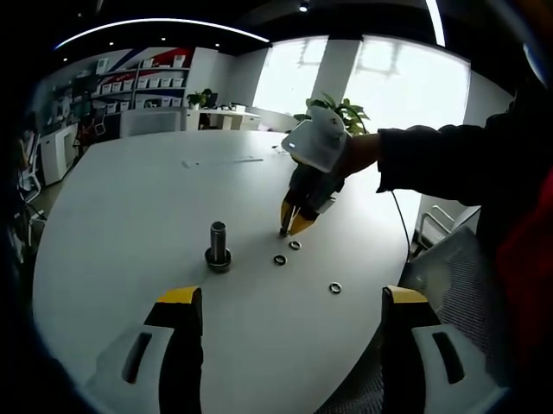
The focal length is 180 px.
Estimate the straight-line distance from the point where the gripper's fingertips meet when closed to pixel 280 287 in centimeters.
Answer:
11.7

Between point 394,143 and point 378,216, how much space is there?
327 mm

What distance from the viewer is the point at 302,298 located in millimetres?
217

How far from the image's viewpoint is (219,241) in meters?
0.199

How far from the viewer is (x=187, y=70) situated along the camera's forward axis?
2.951m

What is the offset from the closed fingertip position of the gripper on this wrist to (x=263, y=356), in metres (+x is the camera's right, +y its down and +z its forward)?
(-0.027, 0.088, 0.025)

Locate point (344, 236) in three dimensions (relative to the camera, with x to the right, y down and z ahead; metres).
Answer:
(0.120, 0.053, 0.365)

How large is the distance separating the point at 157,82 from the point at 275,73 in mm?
2725

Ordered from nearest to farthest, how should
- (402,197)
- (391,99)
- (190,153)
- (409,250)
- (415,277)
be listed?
(415,277) < (409,250) < (190,153) < (402,197) < (391,99)

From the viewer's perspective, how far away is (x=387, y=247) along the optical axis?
0.370m

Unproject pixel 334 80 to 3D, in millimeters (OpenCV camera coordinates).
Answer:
(784, -2128, 2337)

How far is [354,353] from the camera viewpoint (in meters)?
0.157

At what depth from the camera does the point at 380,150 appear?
23.7cm

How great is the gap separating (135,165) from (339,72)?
10.120 feet

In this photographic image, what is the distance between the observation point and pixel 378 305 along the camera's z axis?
0.225 metres

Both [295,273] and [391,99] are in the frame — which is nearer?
[295,273]

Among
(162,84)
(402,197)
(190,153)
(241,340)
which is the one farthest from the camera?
(162,84)

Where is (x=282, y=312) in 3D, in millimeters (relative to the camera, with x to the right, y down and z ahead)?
(-4, 120, 193)

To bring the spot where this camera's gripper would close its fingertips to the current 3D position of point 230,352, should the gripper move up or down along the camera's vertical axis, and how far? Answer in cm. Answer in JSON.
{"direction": "down", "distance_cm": 8.1}

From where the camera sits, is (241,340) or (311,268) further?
(311,268)

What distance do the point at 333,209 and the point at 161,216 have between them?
1.307 feet

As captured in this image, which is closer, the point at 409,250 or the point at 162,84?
the point at 409,250

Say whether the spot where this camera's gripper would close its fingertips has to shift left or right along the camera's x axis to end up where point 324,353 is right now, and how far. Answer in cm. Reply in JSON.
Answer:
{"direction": "right", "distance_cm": 3.8}

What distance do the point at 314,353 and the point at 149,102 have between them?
438.9 cm

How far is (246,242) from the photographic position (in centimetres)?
28.1

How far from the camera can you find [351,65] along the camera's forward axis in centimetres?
207.5

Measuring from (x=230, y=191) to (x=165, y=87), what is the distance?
4.514 m
